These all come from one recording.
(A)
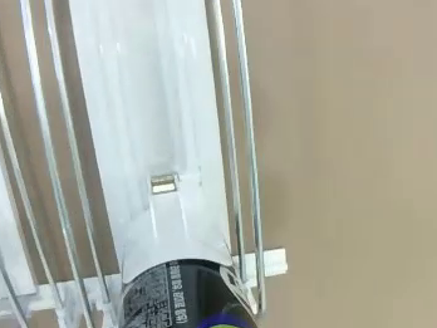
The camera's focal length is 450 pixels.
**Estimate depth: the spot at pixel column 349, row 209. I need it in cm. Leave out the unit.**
26.9

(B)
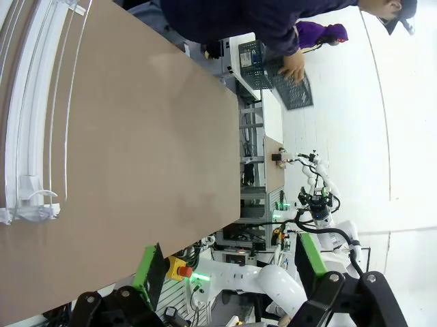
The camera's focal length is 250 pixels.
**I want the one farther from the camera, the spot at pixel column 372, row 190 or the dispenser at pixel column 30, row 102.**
spot at pixel column 372, row 190

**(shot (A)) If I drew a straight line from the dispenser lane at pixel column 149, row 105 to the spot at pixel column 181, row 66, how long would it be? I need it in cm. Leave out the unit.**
2.6

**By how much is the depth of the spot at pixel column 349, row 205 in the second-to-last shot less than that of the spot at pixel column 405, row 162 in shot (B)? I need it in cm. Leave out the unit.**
344.7

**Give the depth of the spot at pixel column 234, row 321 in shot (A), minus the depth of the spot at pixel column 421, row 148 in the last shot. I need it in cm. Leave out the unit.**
-343.1

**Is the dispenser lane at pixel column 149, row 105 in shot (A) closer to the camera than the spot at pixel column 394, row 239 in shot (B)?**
yes

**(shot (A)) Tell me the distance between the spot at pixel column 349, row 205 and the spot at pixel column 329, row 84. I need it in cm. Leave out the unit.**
7.4

